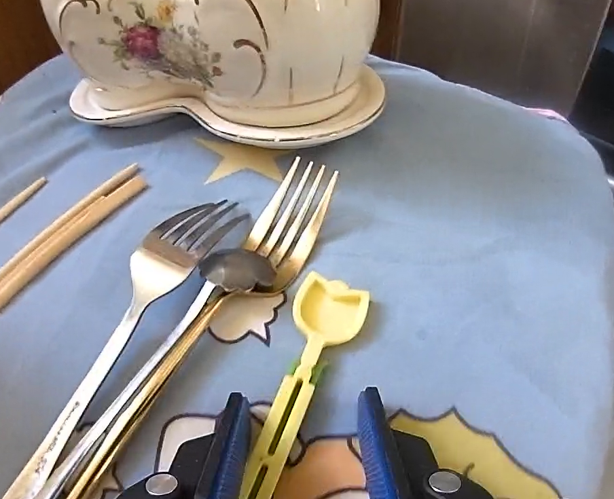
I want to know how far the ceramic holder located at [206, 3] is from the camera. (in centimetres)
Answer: 13.4
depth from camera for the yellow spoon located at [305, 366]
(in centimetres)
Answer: 12.9
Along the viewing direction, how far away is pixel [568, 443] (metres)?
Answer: 0.110
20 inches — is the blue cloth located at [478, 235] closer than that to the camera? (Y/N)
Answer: Y
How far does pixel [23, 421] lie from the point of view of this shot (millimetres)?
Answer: 115
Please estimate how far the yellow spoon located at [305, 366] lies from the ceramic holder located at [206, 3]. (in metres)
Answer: 0.135
